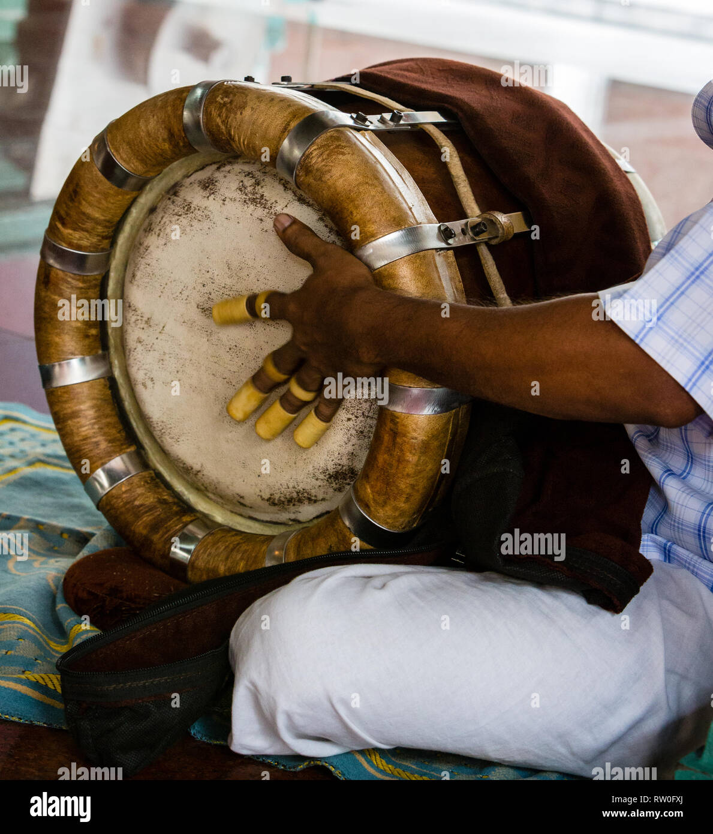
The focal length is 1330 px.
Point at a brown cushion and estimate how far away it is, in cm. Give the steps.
Pixel: (115, 585)
Edge pixels: (64, 590), (184, 582)
Size in the image = sqrt((184 - 64)^2 + (590 - 582)^2) = 120 px
Real size ≈ 11.3 cm
Distance = focal length * real size / size in the image = 1330 * 11.3 / 120 = 125.2 cm
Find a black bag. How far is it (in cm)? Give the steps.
Pixel: (177, 660)
Edge pixels: (70, 726), (444, 543)
Size in the image = sqrt((444 - 70)^2 + (726 - 543)^2) = 416 px
Real size ≈ 33.8 cm
Distance = focal length * real size / size in the image = 1330 * 33.8 / 416 = 108.1 cm
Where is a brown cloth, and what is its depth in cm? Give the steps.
Pixel: (563, 262)
Edge pixels: (497, 74), (589, 600)
Size in the image = sqrt((589 - 497)^2 + (600 - 74)^2) = 534 px
Real size ≈ 46.2 cm
Distance = focal length * real size / size in the image = 1330 * 46.2 / 534 = 115.1 cm
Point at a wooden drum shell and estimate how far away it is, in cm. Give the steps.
Pixel: (348, 203)
Edge pixels: (219, 86), (262, 563)
Size in the image = sqrt((262 - 219)^2 + (563 - 86)^2) = 479 px
Real size ≈ 40.6 cm
Distance = focal length * real size / size in the image = 1330 * 40.6 / 479 = 112.7 cm
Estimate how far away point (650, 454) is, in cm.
105.8
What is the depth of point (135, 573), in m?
1.25
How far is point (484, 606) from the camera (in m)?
1.03
